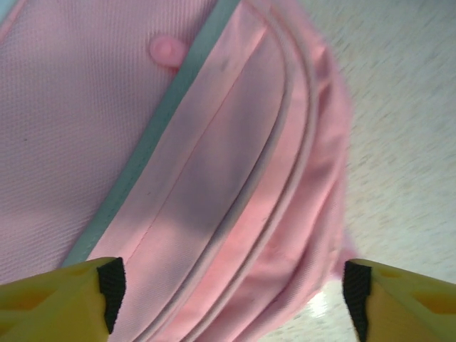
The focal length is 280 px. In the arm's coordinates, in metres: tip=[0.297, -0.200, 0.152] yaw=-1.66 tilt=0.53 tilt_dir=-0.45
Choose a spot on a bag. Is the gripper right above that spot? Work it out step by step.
Bag: pixel (174, 135)
Spot straight below the gripper: (211, 238)
Offset right in the image ≈ -0.019 m
Offset up in the image ≈ 0.054 m
Image right, in the arm's axes = (cos(yaw), sin(yaw)) = (cos(-1.66), sin(-1.66)) = (-0.089, -0.996)
Image up, in the arm's axes = (-sin(yaw), cos(yaw)) = (0.996, -0.089)
Move = offset right × image right + offset up × image up = -0.019 × (-0.089, -0.996) + 0.054 × (0.996, -0.089) = (0.055, 0.014) m
Goal = tip + move = (0.297, -0.200) + (0.055, 0.014) = (0.352, -0.186) m
Distance to move = √(0.055² + 0.014²) = 0.057 m
Lined up (within 0.02 m)? 0.057 ≥ 0.02, so no
